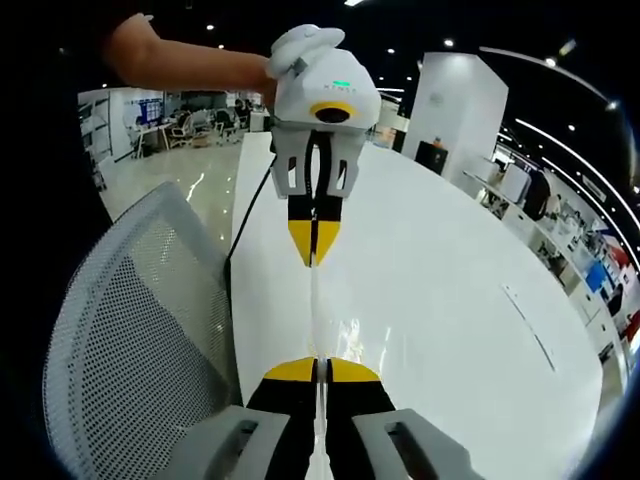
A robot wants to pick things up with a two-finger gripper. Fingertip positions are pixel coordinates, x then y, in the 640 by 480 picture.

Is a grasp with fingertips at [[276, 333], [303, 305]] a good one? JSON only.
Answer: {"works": false, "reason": "finger_hits_object"}

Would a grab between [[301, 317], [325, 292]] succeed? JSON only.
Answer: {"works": true}

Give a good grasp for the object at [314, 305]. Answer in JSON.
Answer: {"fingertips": [[302, 300], [323, 304]]}

